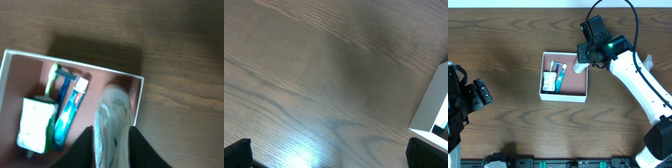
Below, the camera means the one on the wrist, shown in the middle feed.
Input: On which side, left or right, of the fingers is the container at 431,108?
Output: Right
Input: Robot self-check: advance 40 centimetres in gripper direction; still short of the container at 431,108? Answer yes or no.
Output: No
